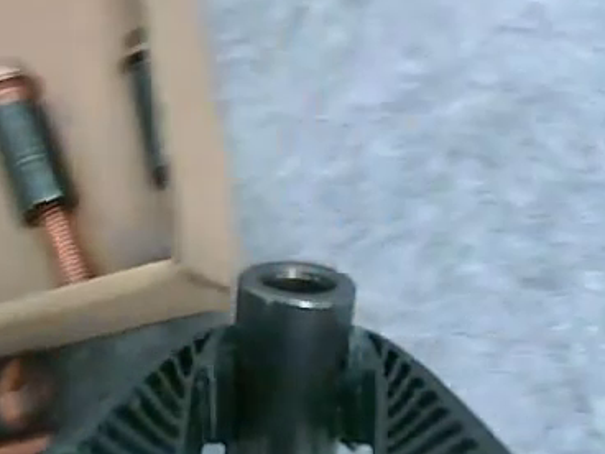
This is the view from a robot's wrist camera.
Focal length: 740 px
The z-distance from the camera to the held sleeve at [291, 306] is 116 millimetres.
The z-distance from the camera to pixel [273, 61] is 220 millimetres.
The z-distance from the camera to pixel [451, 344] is 194 millimetres.
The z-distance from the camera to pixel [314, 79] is 216 millimetres.
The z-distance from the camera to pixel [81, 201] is 223 millimetres.
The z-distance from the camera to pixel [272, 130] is 216 millimetres.
